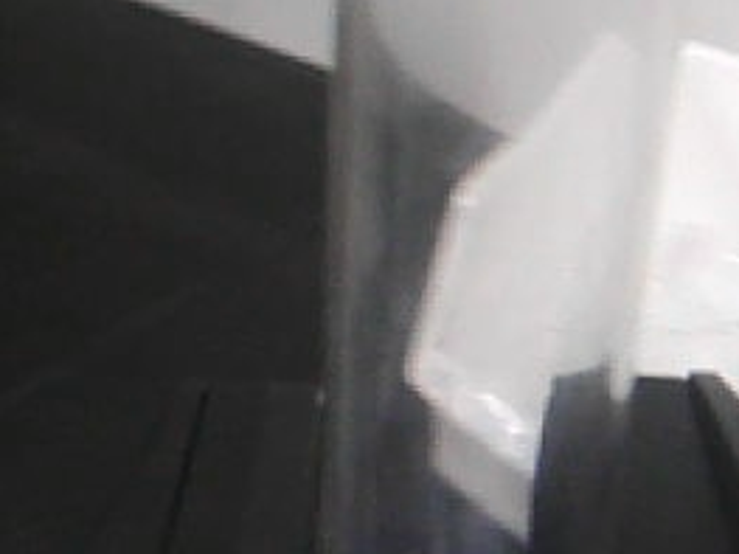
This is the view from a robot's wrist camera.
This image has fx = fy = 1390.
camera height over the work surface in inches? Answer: 14.8 in.
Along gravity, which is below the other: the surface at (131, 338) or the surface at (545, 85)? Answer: The surface at (131, 338).
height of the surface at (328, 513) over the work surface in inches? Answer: 12.2 in.
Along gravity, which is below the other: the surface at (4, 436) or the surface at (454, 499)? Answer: The surface at (4, 436).
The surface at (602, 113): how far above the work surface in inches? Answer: 13.3 in.
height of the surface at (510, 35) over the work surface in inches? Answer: 13.5 in.
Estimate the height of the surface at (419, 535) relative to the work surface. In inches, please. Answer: 12.2 in.
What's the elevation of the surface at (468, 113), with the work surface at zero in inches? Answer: 13.3 in.
